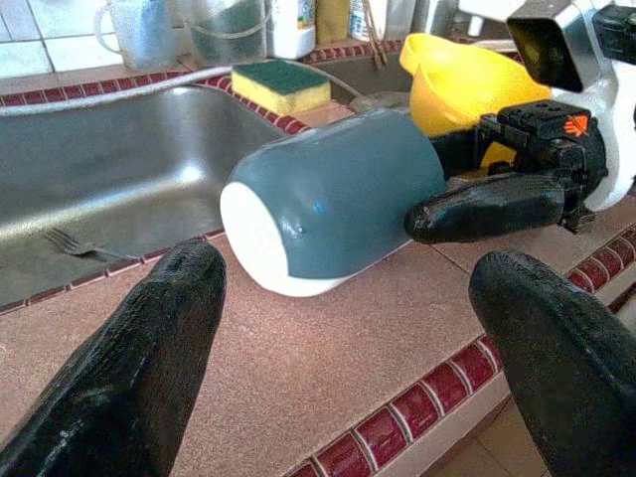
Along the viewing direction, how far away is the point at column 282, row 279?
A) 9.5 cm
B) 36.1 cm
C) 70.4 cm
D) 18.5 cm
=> D
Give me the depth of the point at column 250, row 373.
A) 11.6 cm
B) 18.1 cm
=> B
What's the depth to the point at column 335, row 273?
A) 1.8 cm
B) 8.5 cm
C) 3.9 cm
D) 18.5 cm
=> D
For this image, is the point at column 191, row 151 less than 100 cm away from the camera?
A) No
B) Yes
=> B
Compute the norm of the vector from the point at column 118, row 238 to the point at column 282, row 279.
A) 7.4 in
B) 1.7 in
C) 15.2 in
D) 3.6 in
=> C
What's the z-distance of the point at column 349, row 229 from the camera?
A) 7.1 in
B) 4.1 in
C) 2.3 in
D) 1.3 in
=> A
